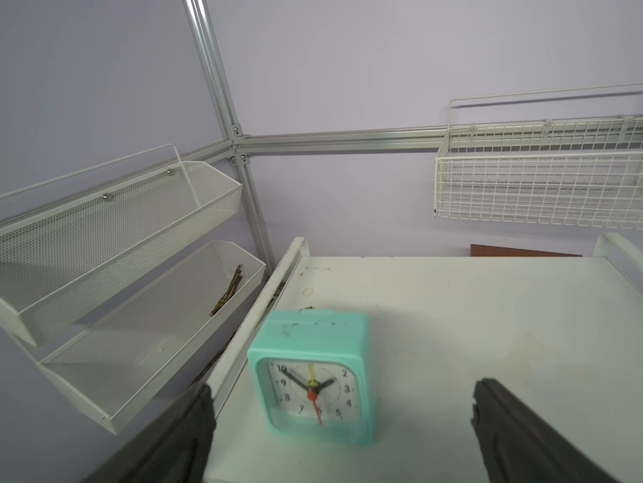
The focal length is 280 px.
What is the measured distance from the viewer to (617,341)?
16.7cm

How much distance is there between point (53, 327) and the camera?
1.083 ft

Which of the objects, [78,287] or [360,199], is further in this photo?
[360,199]

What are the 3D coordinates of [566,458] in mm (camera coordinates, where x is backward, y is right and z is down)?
(-56, 53, 43)

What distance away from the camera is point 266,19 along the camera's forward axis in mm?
525

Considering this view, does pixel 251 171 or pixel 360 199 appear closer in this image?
pixel 360 199

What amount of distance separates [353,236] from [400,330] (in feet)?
1.55

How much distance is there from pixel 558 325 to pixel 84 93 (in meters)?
0.64

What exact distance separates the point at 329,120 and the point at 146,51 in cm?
34.3

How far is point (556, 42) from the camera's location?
0.35m

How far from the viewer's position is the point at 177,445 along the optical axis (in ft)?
0.26

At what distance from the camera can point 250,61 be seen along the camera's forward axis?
1.902 feet

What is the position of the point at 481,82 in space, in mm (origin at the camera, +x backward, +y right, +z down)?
(-410, 250, -230)

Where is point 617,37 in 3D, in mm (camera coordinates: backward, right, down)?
(-322, 378, -243)

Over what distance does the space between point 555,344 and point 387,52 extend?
0.46 meters

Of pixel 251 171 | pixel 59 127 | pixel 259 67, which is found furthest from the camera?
pixel 251 171

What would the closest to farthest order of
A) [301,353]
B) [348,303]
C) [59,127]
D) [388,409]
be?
[301,353], [388,409], [348,303], [59,127]

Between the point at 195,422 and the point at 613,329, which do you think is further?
the point at 613,329

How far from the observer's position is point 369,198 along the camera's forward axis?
1.991 ft

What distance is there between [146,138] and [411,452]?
0.60m

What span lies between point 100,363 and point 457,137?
26.79 inches

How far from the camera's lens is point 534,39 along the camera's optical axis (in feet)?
1.18

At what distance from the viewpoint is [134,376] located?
513 millimetres
